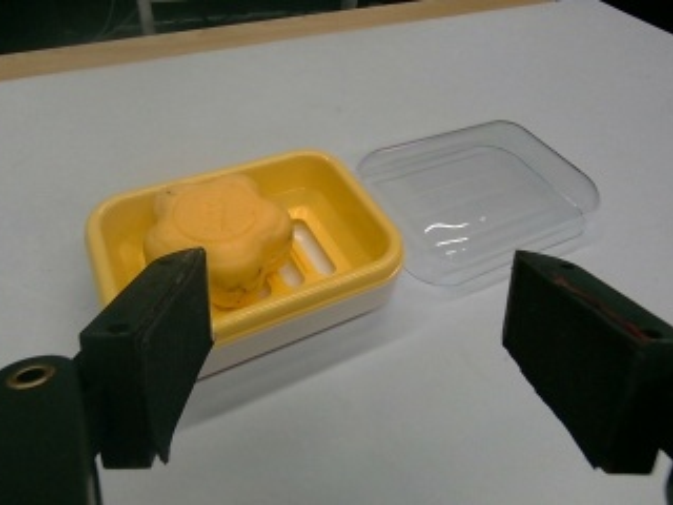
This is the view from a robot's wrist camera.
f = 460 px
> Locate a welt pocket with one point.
I can't see the welt pocket here.
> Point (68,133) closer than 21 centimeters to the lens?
No.
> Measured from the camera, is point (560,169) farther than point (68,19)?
No.
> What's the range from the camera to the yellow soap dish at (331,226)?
24.5 centimeters.
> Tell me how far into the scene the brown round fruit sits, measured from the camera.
This image doesn't seem to have a brown round fruit in it.
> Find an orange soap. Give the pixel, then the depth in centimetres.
(219,226), 18.9 centimeters
